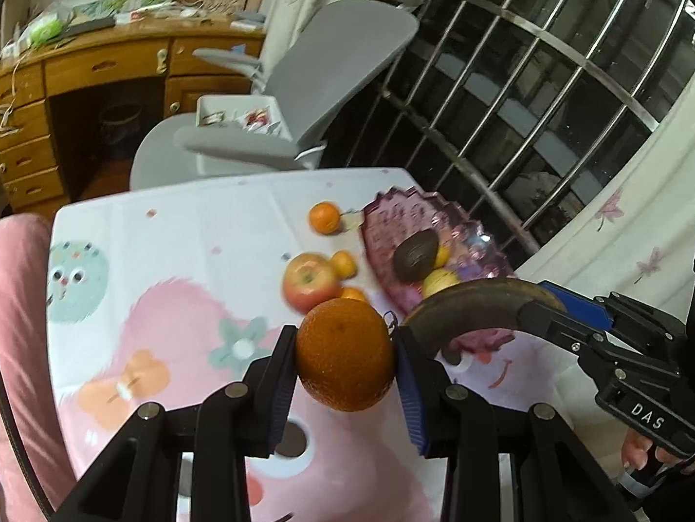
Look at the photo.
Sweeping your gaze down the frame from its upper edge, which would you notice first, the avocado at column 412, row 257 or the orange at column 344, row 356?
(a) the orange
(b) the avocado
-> (b) the avocado
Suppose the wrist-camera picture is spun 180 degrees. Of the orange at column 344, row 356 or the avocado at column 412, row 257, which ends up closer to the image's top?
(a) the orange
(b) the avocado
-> (a) the orange
